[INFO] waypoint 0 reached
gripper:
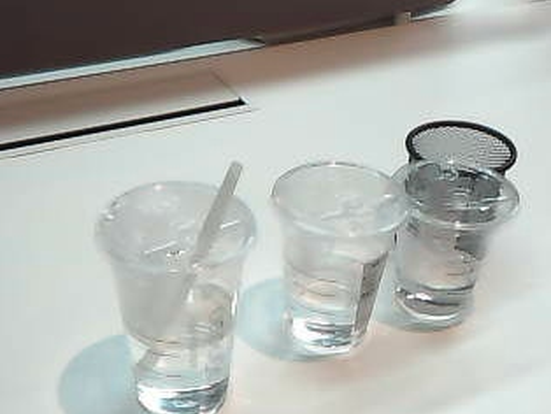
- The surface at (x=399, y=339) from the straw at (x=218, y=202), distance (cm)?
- 21.1 centimeters.
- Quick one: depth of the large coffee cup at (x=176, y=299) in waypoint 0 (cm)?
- 46.3 centimeters.
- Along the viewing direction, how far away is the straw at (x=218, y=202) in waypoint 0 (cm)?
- 49.3 centimeters.
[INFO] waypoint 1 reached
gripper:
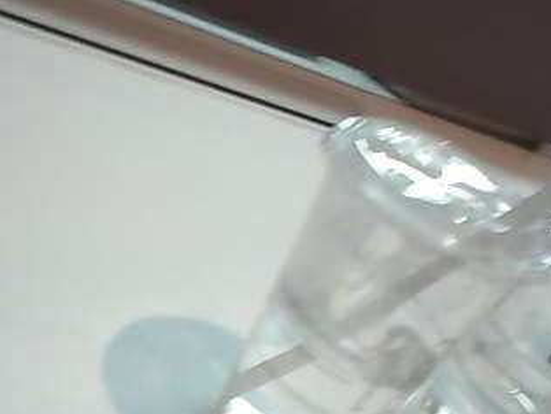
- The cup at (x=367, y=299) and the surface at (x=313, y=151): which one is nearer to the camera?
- The cup at (x=367, y=299).
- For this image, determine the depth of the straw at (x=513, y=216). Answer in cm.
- 29.2 centimeters.
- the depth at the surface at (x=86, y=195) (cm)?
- 46.3 centimeters.
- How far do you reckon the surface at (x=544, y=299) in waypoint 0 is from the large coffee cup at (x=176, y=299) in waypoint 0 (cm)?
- 35.3 centimeters.
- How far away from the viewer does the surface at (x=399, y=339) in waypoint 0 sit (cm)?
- 61.9 centimeters.
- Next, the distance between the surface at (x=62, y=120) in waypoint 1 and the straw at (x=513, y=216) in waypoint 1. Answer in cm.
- 32.9 centimeters.
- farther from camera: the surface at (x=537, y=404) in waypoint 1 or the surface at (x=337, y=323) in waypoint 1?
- The surface at (x=537, y=404) in waypoint 1.
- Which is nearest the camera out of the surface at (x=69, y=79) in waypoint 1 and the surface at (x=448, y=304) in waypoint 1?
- The surface at (x=448, y=304) in waypoint 1.
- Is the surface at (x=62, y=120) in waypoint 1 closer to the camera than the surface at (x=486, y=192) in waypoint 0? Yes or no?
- Yes.
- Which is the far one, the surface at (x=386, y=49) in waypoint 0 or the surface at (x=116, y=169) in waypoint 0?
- The surface at (x=386, y=49) in waypoint 0.
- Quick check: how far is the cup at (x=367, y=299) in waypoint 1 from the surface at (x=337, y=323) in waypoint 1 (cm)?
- 1.7 centimeters.
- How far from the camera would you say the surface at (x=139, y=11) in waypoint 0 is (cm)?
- 96.7 centimeters.
